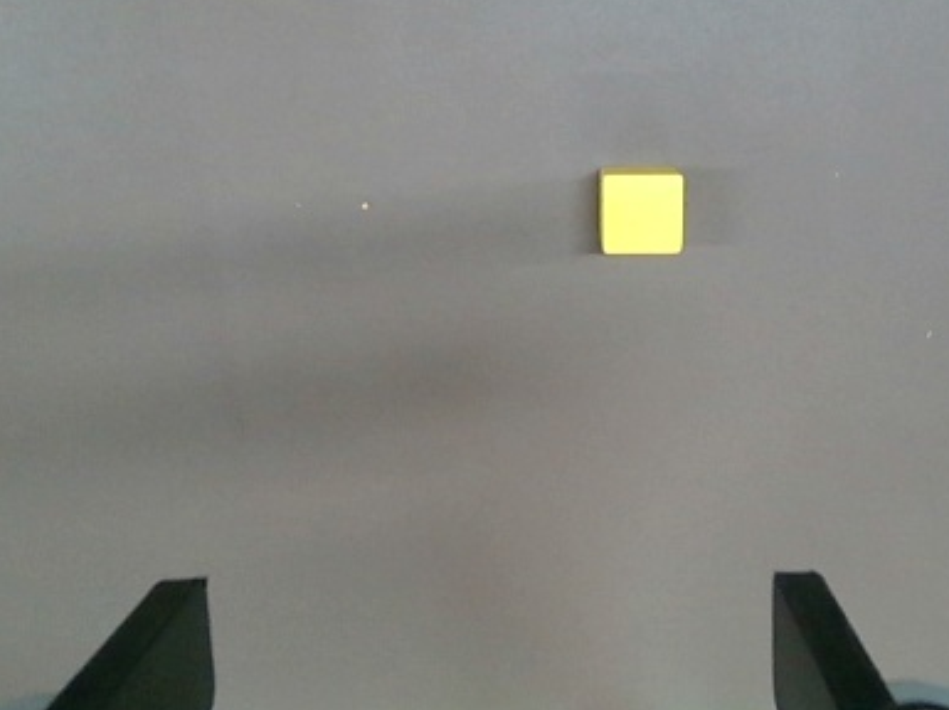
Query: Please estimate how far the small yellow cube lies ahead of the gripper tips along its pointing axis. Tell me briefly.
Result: The approach depth from the fingertips to the small yellow cube is about 0.432 m.
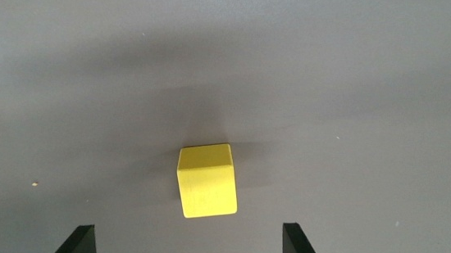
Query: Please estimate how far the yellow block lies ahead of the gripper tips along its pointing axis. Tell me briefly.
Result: The approach depth from the fingertips to the yellow block is about 0.116 m.
